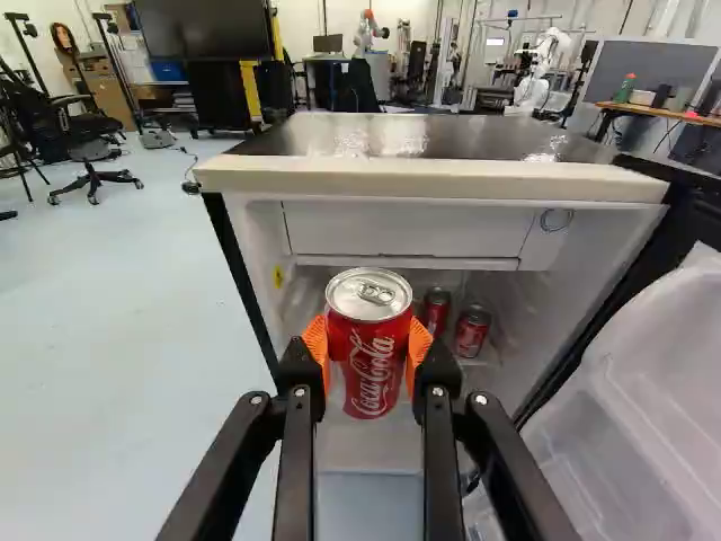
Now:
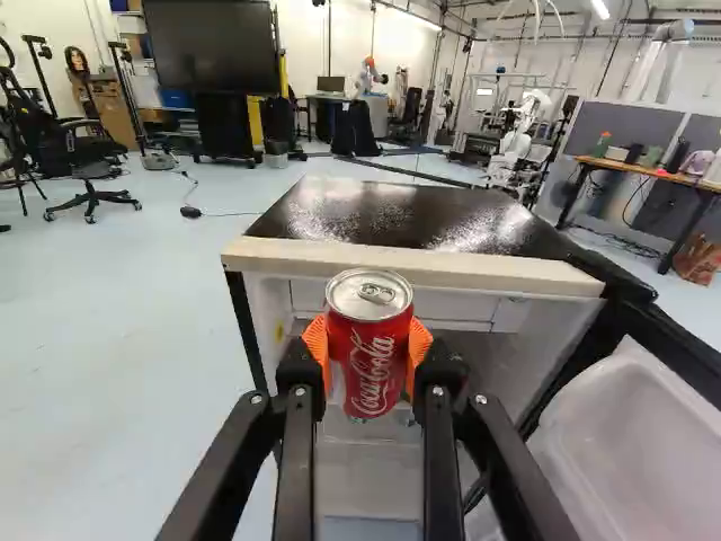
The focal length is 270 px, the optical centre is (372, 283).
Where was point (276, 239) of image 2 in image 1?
[265, 156]
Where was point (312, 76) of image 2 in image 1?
[307, 36]
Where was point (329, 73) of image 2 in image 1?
[325, 32]
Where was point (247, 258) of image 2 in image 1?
[226, 173]
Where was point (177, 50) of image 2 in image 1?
[163, 16]
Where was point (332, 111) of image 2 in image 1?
[331, 72]
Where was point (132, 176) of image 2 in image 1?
[132, 156]
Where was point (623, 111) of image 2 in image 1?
[649, 49]
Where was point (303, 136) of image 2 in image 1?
[302, 105]
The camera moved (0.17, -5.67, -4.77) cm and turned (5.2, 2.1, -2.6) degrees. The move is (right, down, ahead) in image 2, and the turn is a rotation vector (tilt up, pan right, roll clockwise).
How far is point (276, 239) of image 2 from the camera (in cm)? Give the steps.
Match in image 1: (265, 156)
Lens distortion: small
Without the rotation = (265, 156) rotated by (-5.2, -2.1, 2.6) degrees = (263, 178)
Disparity in y = 178 - 239 = -61 px
Pixels from centre = 178 - 283 = -105 px
Depth = (focal length * move down - pixels from centre * move ahead) / disparity = (270 * (-5.67) - (-105) * (-4.77)) / (-61) = (-1530.9 - 500.85) / (-61) = -2031.75 / (-61) = 33.3 cm
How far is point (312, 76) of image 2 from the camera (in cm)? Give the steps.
Match in image 1: (307, 36)
Lens distortion: small
Without the rotation = (307, 36) rotated by (-5.2, -2.1, 2.6) degrees = (312, 73)
Disparity in y = 73 - 76 = -3 px, too small to triangulate
Depth by eye: about 600.3 cm
